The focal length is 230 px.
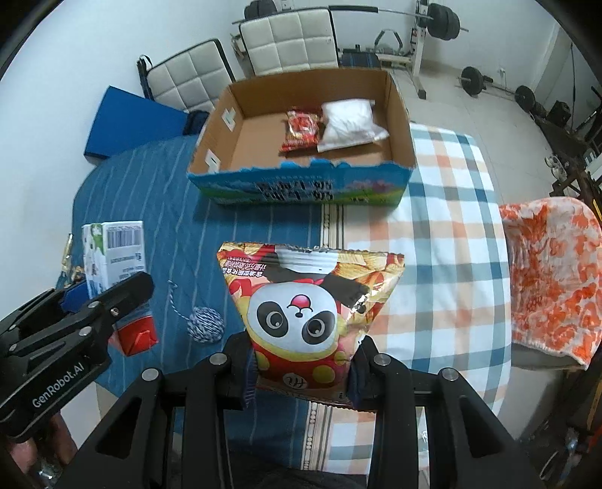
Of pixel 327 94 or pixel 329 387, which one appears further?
pixel 327 94

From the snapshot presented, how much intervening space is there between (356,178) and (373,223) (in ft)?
0.294

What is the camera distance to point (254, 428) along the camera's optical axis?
11.26 inches

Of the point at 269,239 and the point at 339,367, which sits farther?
the point at 269,239

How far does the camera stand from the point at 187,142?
1.531ft

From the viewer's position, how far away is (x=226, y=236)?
0.378 m

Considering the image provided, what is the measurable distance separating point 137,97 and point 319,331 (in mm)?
1033

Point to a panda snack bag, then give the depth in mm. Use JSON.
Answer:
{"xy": [309, 312], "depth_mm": 80}

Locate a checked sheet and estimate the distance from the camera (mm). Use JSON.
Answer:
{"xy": [448, 233], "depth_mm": 328}

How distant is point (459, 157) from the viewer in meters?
0.365

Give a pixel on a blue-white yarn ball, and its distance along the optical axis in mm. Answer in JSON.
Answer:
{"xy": [205, 324], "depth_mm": 325}

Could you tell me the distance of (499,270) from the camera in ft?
0.969

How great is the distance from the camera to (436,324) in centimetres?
29.5

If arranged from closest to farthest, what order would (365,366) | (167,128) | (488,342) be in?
(365,366) < (488,342) < (167,128)

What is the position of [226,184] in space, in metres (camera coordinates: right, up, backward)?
(-0.113, 0.104, -0.325)

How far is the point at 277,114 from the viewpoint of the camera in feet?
1.453

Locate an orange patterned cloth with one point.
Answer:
(549,271)

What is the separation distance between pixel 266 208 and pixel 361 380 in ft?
1.124

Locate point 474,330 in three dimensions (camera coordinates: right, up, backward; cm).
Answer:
(27.6, -12.3, -27.9)

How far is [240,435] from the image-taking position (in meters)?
0.284

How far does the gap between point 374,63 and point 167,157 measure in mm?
1577

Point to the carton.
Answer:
(113,255)
